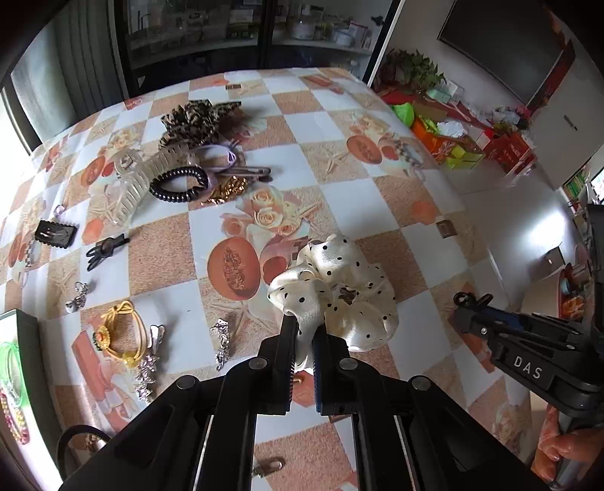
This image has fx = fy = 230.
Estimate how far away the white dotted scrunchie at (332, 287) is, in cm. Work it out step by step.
Physical size ≈ 6.9 cm
Edge pixels: (311, 243), (352, 351)
Apparent size = √((352 - 311)² + (351 - 243)²) = 116 px
Depth = focal length · physical size / apparent size = 230 · 6.9 / 116 = 13.7 cm
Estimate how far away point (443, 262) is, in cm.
20.5
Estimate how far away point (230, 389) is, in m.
0.061
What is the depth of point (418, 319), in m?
0.181
